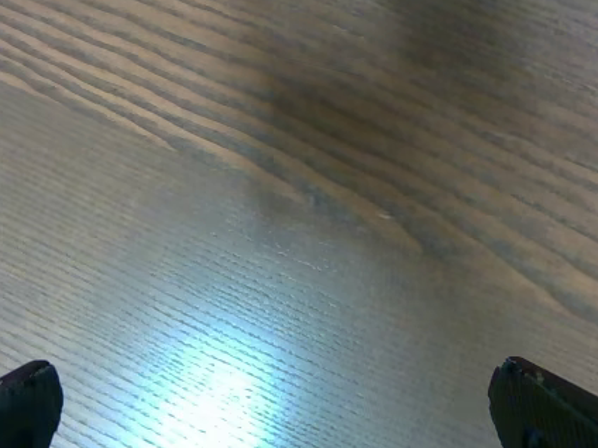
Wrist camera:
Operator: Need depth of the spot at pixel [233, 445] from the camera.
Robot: about 9.2 in
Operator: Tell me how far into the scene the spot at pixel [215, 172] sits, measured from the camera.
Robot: about 9.2 in
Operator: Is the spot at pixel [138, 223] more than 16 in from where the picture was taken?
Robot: no
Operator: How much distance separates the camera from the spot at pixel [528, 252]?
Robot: about 9.2 in
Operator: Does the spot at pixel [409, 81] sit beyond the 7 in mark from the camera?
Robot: yes
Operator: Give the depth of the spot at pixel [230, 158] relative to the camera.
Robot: about 9.2 in
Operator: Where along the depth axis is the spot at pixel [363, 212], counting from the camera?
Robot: about 9.2 in
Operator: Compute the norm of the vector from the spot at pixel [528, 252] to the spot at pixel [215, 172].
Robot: about 6.4 in
